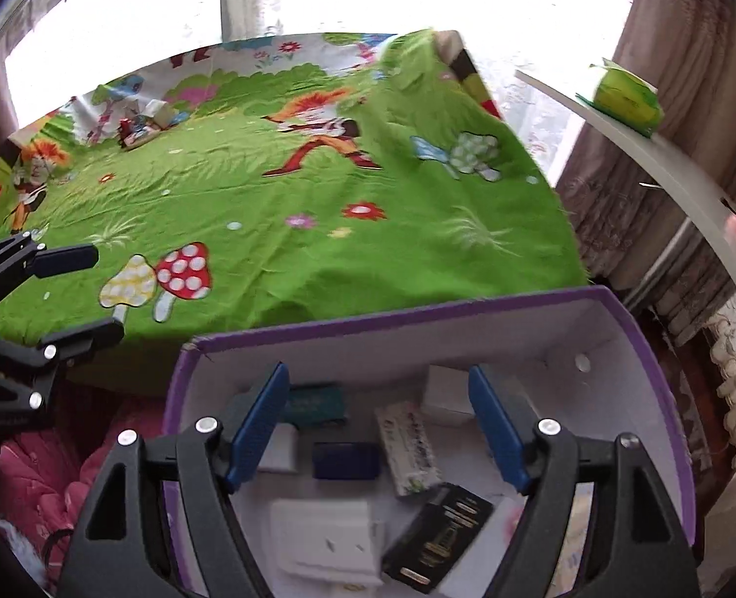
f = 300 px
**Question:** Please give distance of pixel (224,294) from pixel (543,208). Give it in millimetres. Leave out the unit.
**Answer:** 267

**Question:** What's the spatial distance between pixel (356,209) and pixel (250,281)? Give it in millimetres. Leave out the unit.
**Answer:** 104

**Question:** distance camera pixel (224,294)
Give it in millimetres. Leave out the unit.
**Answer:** 183

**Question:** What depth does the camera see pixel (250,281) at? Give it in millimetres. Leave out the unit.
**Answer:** 188

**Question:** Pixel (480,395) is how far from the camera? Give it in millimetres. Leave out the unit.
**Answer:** 93

